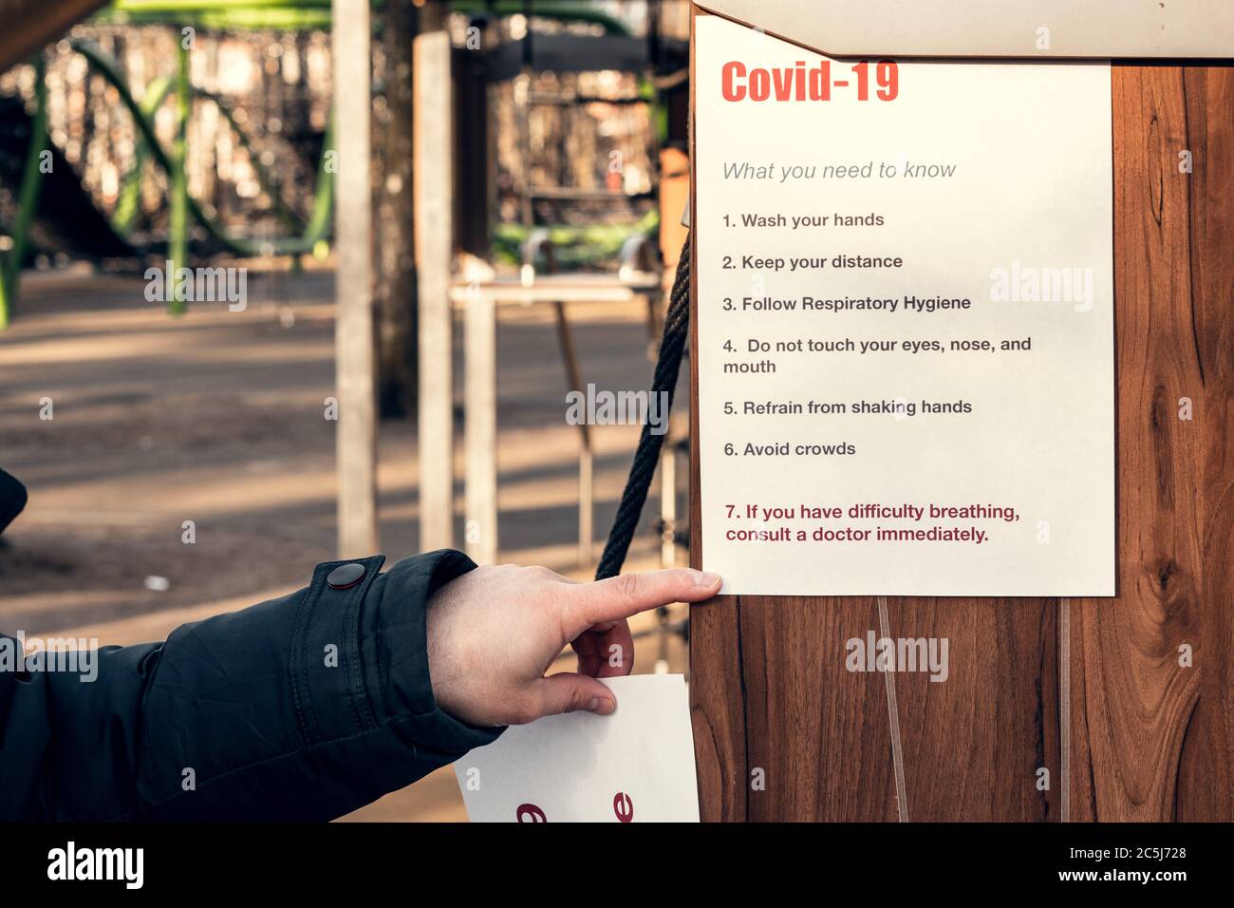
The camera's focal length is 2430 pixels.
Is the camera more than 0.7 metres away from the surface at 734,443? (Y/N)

Y

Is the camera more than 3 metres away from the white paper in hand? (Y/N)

N

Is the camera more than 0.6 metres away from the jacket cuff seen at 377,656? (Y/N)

Y

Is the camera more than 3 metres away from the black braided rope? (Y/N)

N

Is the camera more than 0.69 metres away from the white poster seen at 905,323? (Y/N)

Y

